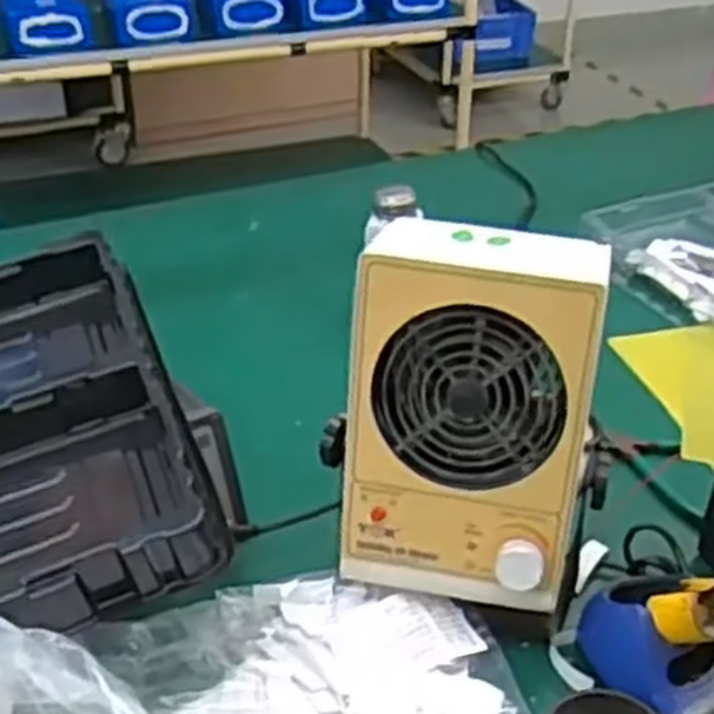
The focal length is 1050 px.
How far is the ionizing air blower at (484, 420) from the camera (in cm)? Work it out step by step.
Edge pixels: (502, 230), (432, 597)
Real size ≈ 23.8 cm
Size in pixels = √((502 - 432)² + (597 - 230)²) = 374 px
Distance from the camera = focal length × real size / size in pixels = 1050 × 23.8 / 374 = 66.8 cm
